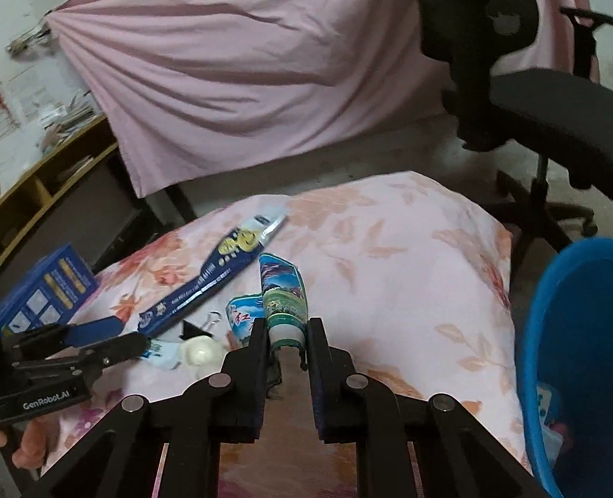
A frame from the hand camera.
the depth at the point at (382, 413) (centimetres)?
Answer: Roughly 6.2 centimetres.
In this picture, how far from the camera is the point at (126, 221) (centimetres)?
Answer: Roughly 130.8 centimetres.
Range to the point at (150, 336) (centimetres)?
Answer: Roughly 19.1 centimetres.
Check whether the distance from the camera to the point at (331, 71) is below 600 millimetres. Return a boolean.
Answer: False
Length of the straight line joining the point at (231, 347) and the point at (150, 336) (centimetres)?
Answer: Roughly 7.3 centimetres.
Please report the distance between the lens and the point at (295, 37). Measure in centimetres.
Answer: Roughly 68.0 centimetres.
